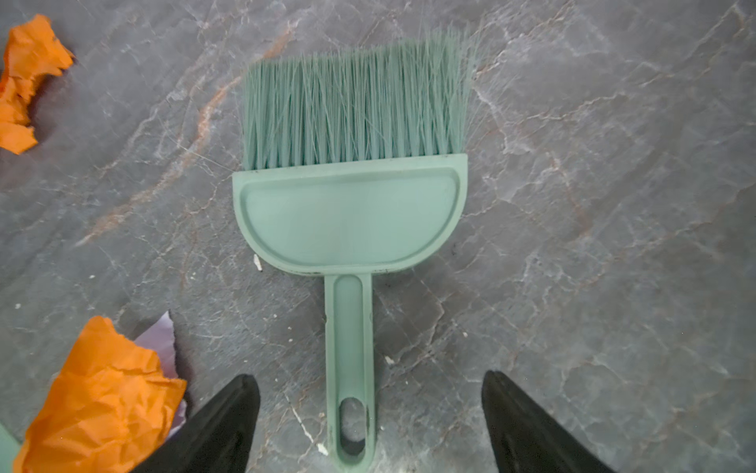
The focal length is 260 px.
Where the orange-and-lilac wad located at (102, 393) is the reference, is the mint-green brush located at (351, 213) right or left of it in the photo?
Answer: right
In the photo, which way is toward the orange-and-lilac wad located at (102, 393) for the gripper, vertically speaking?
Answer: down
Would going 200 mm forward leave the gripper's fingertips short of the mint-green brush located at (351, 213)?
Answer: no
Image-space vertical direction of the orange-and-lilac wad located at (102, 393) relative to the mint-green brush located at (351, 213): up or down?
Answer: down
